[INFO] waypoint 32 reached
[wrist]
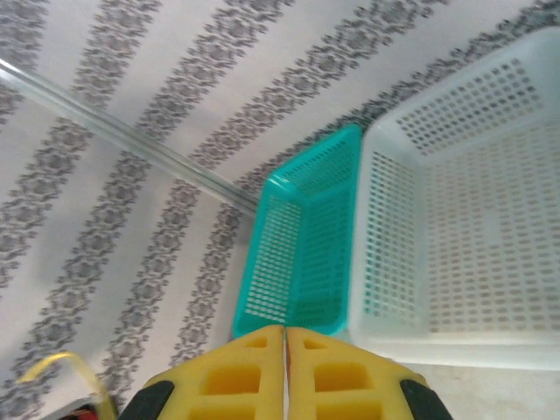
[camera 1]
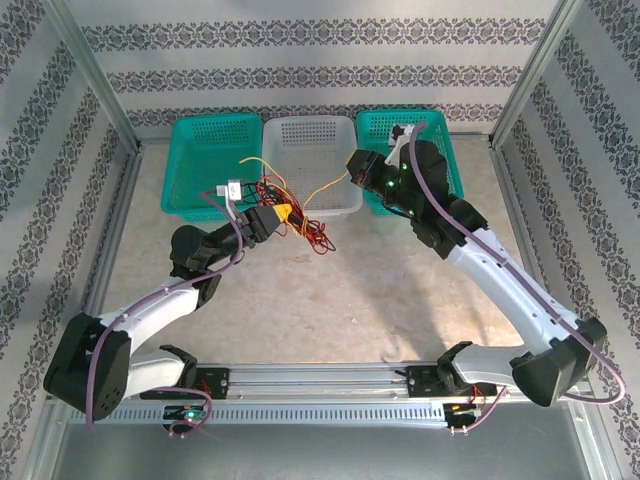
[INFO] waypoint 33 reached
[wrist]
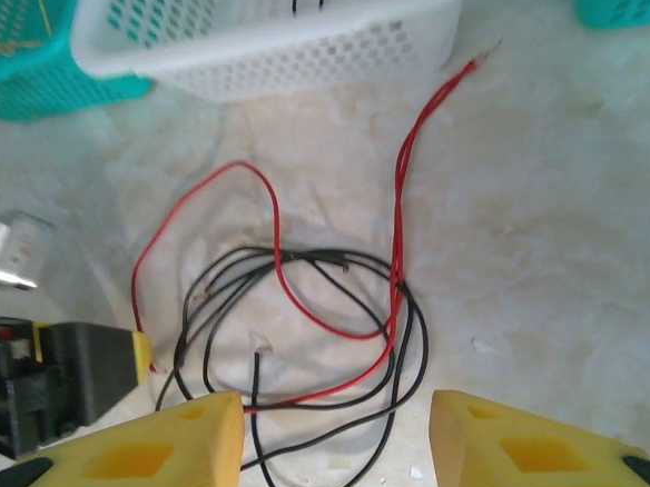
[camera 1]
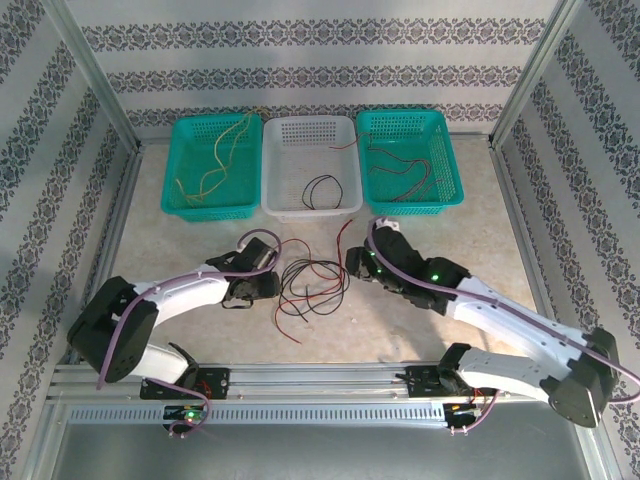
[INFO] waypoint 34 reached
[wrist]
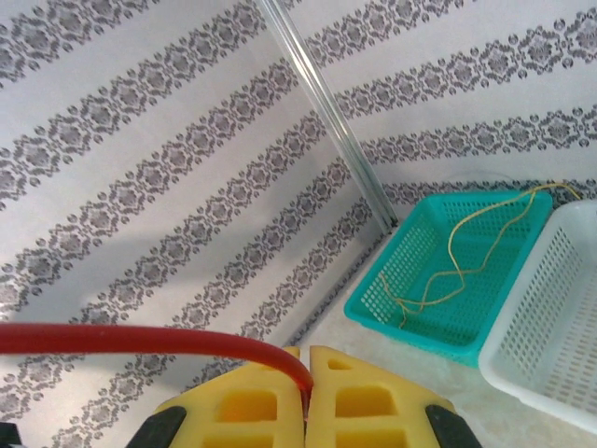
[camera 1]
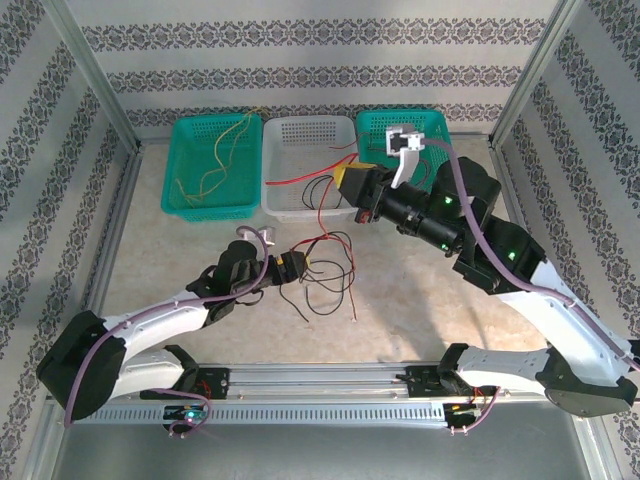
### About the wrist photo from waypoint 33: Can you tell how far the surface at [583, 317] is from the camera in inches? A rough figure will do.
9in

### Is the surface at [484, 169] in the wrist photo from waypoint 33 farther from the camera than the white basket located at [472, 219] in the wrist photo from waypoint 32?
nope

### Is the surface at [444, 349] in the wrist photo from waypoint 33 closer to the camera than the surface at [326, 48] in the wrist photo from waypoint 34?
yep

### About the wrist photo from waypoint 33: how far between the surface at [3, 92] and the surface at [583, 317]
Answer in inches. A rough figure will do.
18in

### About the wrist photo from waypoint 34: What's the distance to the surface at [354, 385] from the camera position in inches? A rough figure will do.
3in

